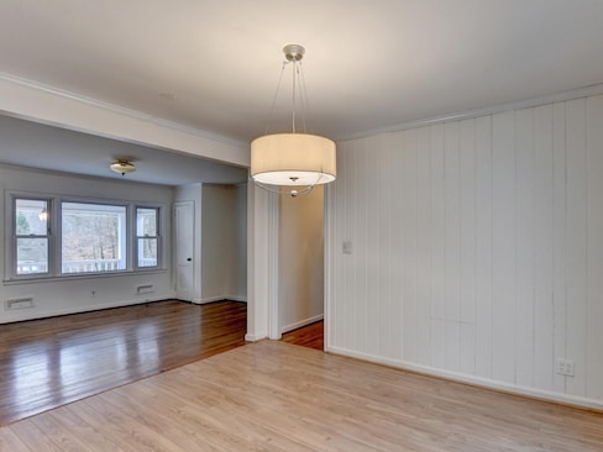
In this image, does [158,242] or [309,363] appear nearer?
[309,363]

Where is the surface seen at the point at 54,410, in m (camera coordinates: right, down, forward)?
(-1.84, 1.39, 2.86)

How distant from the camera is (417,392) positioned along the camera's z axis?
294cm

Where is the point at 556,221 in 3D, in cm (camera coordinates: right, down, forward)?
(203, -3, 265)

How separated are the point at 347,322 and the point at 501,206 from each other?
1.99 metres

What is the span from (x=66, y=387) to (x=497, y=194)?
4112 mm

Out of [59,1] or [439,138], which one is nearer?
[59,1]

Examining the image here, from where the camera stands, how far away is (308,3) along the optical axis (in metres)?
1.77

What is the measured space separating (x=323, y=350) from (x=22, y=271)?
5055 millimetres

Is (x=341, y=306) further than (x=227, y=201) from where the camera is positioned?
No

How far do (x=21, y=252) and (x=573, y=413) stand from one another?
7.42 m

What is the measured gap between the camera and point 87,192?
22.0 feet

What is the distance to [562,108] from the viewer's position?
264 cm

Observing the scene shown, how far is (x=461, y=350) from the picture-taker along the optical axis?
10.2 ft

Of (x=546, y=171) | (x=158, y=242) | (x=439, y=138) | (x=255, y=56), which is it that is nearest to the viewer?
(x=255, y=56)

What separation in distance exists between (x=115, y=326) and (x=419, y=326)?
4.44 meters

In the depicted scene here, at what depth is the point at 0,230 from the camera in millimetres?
5870

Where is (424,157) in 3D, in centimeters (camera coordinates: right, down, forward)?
(120, -66, 337)

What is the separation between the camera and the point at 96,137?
415cm

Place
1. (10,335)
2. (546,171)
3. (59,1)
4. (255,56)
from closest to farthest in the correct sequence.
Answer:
1. (59,1)
2. (255,56)
3. (546,171)
4. (10,335)

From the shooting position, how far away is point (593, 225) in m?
2.50

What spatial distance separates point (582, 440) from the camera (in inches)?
83.2

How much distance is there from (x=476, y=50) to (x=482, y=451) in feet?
8.04
